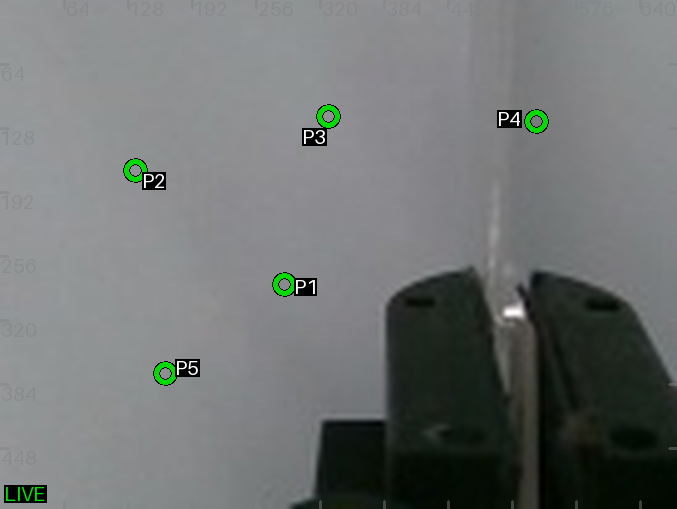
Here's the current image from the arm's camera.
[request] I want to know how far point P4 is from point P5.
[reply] 4.9cm.
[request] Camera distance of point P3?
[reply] 13.2cm.
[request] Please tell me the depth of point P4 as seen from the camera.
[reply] 11.6cm.
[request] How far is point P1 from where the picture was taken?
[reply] 12.4cm.
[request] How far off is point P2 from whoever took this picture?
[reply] 12.9cm.
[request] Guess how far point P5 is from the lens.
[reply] 12.0cm.
